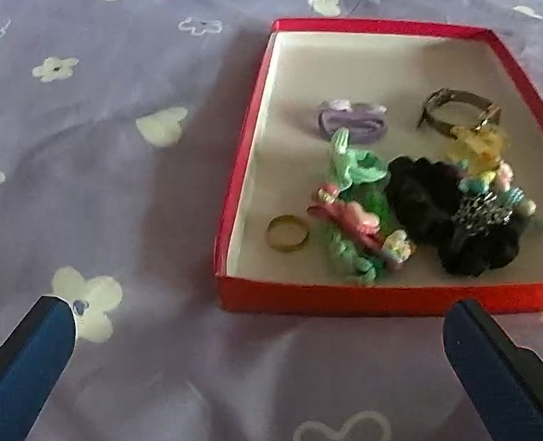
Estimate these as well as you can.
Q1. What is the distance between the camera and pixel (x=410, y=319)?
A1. About 186 mm.

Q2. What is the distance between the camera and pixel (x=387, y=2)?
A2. About 431 mm.

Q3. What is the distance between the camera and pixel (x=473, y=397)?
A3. About 93 mm.

